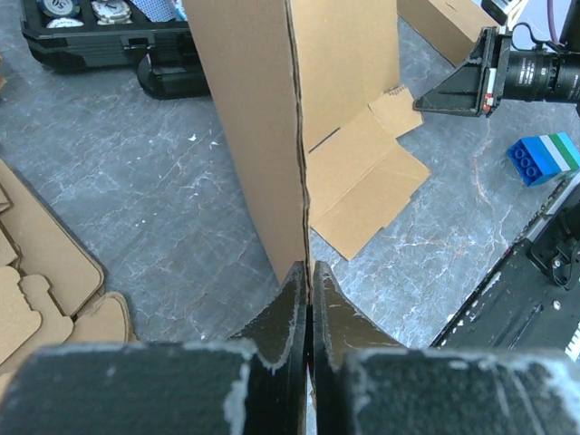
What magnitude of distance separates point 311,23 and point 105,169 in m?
0.261

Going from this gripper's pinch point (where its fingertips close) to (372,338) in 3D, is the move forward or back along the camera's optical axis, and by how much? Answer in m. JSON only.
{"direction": "back", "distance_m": 0.073}

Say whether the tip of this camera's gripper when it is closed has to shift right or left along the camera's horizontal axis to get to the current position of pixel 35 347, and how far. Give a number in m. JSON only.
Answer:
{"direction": "left", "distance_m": 0.203}

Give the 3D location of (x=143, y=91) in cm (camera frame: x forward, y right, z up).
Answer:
(47.9, -17.4, 15.1)

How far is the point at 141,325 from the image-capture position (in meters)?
0.360

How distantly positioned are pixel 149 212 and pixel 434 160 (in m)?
0.370

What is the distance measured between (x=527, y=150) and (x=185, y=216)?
1.561ft

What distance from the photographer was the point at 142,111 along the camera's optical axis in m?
0.465

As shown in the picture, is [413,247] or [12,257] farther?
[413,247]

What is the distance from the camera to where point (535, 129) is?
608 mm

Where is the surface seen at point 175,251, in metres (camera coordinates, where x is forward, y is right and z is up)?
(0.397, -0.113, -0.034)

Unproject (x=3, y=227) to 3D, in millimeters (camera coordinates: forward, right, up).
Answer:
(344, -241, -9)

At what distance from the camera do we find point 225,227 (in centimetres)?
42.0

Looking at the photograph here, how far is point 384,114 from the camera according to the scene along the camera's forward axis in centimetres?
51.8

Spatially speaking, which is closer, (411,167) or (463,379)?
(463,379)

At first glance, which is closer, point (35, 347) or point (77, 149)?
point (35, 347)

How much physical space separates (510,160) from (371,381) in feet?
2.063

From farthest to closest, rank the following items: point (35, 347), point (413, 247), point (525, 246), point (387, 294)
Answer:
point (525, 246)
point (413, 247)
point (387, 294)
point (35, 347)

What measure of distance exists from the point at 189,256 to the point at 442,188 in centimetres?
33.1

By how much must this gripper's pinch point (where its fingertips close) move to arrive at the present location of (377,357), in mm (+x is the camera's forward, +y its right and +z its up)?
(-117, -1, 8)

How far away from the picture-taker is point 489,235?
0.489m

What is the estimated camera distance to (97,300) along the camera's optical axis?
0.341 meters

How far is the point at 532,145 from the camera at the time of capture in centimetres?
53.8

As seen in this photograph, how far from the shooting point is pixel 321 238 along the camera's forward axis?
0.437 metres

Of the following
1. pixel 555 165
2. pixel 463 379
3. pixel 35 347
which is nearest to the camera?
pixel 463 379

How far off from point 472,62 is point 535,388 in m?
0.519

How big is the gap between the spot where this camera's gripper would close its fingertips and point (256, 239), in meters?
0.274
